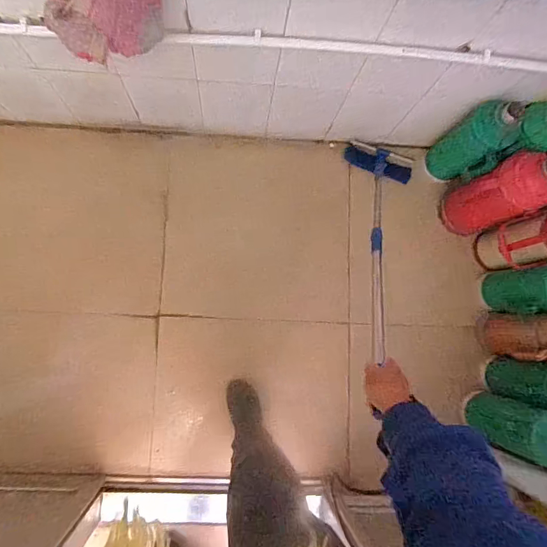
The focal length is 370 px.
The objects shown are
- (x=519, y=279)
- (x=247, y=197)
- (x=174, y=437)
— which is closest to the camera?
(x=519, y=279)

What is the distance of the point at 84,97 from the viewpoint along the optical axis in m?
1.080

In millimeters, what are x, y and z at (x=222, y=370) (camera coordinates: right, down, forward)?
(-184, 340, 1306)

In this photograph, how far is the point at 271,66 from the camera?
1.100 metres

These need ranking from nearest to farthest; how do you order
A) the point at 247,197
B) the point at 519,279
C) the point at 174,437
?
the point at 519,279 < the point at 174,437 < the point at 247,197

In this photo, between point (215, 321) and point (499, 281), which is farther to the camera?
point (215, 321)

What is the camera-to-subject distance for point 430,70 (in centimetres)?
113.1

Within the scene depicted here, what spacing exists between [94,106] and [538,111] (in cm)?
123.7

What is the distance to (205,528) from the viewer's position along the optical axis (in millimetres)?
1093

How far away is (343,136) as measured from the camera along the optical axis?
4.067ft

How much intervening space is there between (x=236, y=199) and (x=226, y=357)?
0.561 metres

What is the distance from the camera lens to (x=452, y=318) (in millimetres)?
1268

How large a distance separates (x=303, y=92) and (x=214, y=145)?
1.085 feet

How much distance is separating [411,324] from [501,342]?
1.003 feet

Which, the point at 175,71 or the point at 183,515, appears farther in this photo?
the point at 183,515

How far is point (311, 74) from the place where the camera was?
3.675 ft

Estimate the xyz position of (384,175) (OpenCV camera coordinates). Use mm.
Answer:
(367, -331, 1279)

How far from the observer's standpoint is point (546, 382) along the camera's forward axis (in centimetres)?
97.5

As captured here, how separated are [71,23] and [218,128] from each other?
2.112 feet

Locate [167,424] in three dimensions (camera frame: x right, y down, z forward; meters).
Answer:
(-0.341, 0.486, 1.181)

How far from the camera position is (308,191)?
1.313 meters

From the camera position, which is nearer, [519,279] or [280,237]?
[519,279]

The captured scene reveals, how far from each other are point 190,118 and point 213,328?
2.330 ft
